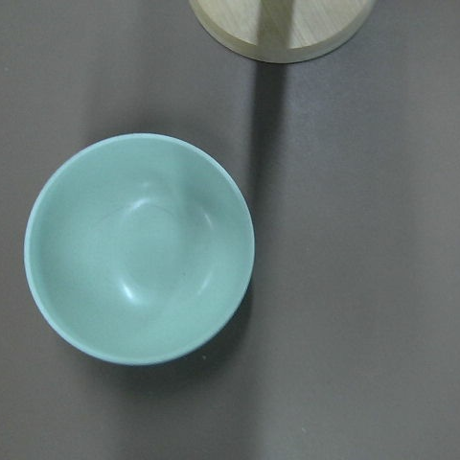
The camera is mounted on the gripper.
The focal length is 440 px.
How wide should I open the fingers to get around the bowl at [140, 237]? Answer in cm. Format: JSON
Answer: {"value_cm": 13.4}
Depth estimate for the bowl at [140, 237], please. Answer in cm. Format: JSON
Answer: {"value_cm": 31.1}
